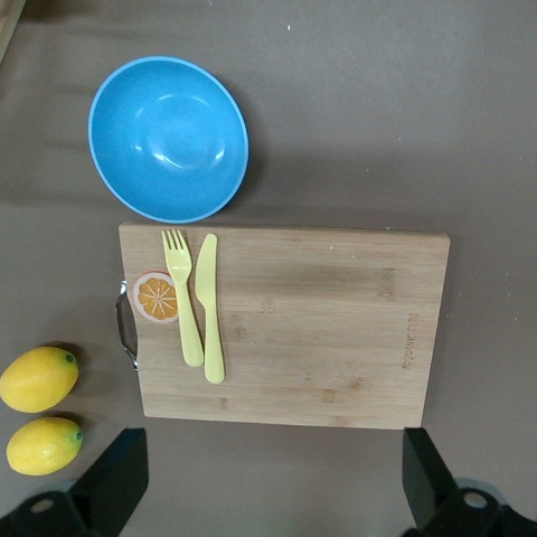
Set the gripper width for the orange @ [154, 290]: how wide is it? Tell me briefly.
About 4.6 cm, judging by the image.
